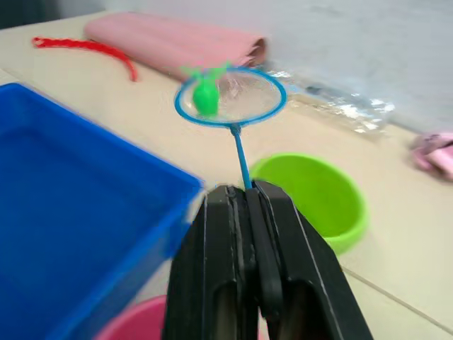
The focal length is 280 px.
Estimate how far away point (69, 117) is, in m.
0.322
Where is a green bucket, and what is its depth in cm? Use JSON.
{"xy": [302, 180], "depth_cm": 29.0}
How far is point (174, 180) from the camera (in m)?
0.276
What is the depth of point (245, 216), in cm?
7.2
